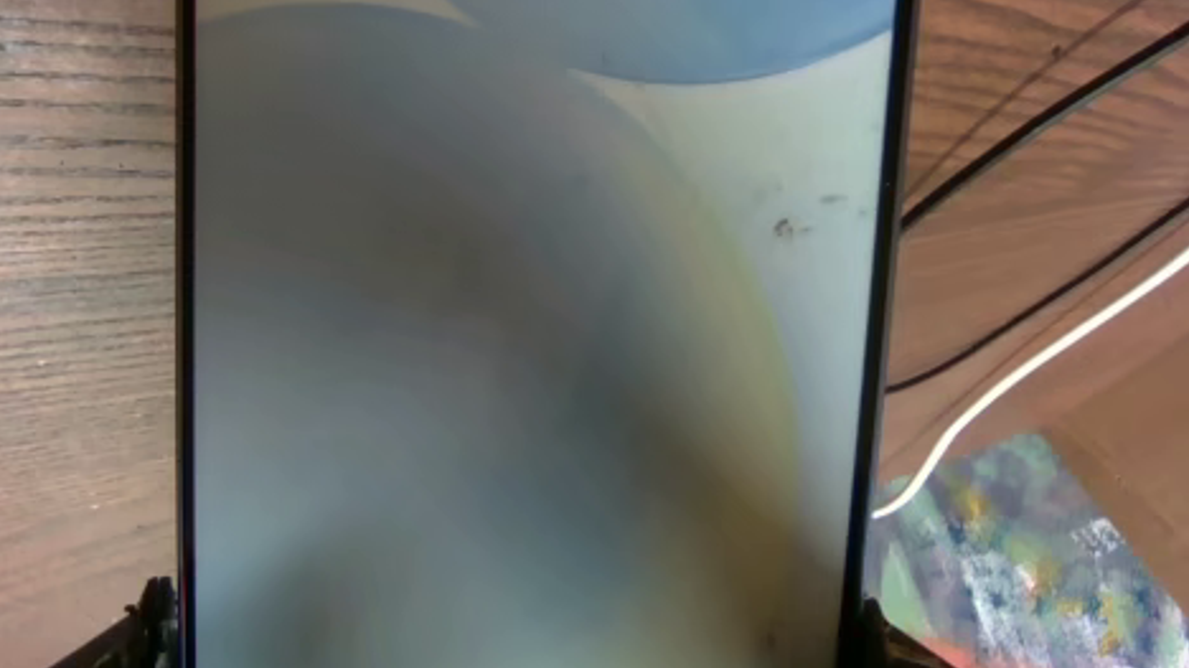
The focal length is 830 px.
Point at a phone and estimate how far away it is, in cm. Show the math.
Pixel: (542, 113)
Edges: (181, 363), (880, 363)
Apparent size = 880 − 181 = 699 px
Physical size ≈ 6.6 cm
Depth = focal length × physical size ÷ apparent size = 830 × 6.6 ÷ 699 = 7.8 cm
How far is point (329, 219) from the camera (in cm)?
7.4
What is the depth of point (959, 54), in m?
0.20
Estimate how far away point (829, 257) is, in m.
0.08
